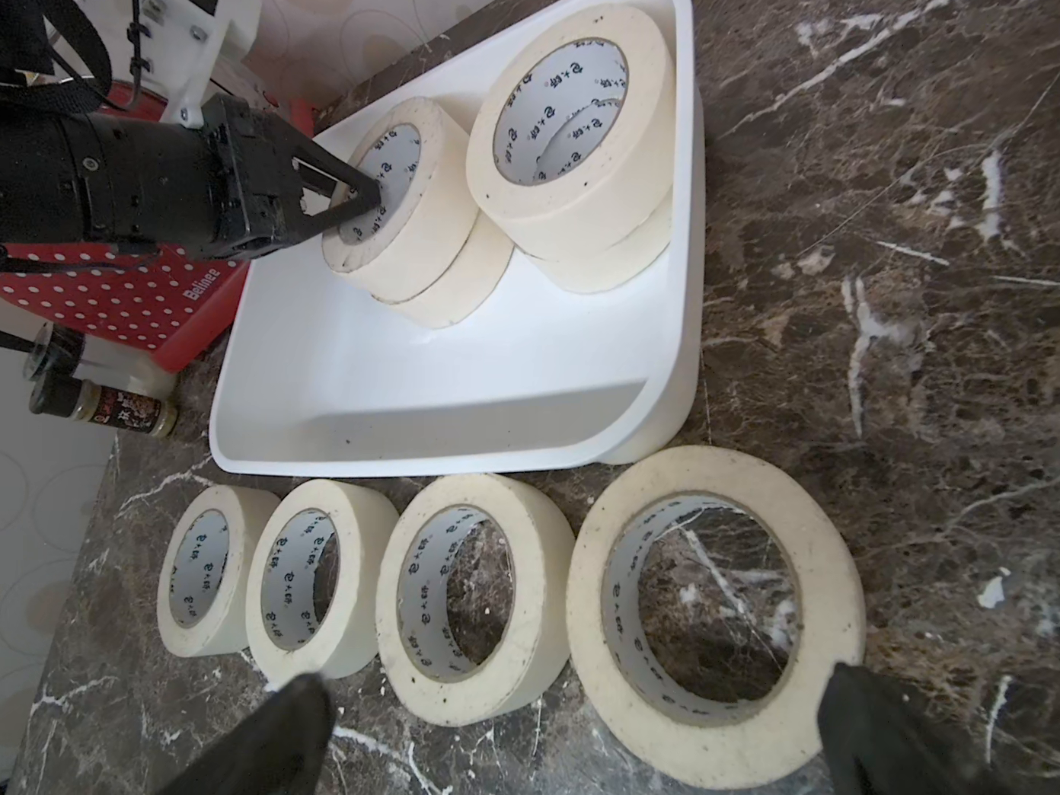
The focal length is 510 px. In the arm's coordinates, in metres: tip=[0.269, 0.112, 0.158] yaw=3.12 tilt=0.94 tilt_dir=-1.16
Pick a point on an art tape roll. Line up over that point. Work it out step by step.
Art tape roll: pixel (717, 745)
Where the gripper would land: (757, 651)
Offset right in the image ≈ -0.009 m
Offset up in the image ≈ -0.027 m
Image right, in the arm's axes = (cos(yaw), sin(yaw)) = (cos(3.12), sin(3.12)) = (-1.000, 0.022)
Image up, in the arm's axes = (-sin(yaw), cos(yaw)) = (-0.022, -1.000)
Move = offset right × image right + offset up × image up = -0.009 × (-1.000, 0.022) + (-0.027) × (-0.022, -1.000) = (0.010, 0.027) m
Target = tip + move = (0.269, 0.112) + (0.010, 0.027) = (0.279, 0.139) m
Distance to move = √(0.010² + 0.027²) = 0.029 m
Already lined up (within 0.02 m)? 0.029 ≥ 0.02, so no
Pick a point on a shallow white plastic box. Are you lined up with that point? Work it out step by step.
Shallow white plastic box: pixel (560, 380)
Where the gripper would land: (757, 651)
Offset right in the image ≈ -0.098 m
Offset up in the image ≈ 0.134 m
Image right, in the arm's axes = (cos(yaw), sin(yaw)) = (cos(3.12), sin(3.12)) = (-1.000, 0.022)
Image up, in the arm's axes = (-sin(yaw), cos(yaw)) = (-0.022, -1.000)
Move = offset right × image right + offset up × image up = -0.098 × (-1.000, 0.022) + 0.134 × (-0.022, -1.000) = (0.095, -0.136) m
Target = tip + move = (0.269, 0.112) + (0.095, -0.136) = (0.364, -0.024) m
Distance to move = √(0.095² + (-0.136)²) = 0.166 m
Lined up (within 0.02 m)? 0.166 ≥ 0.02, so no
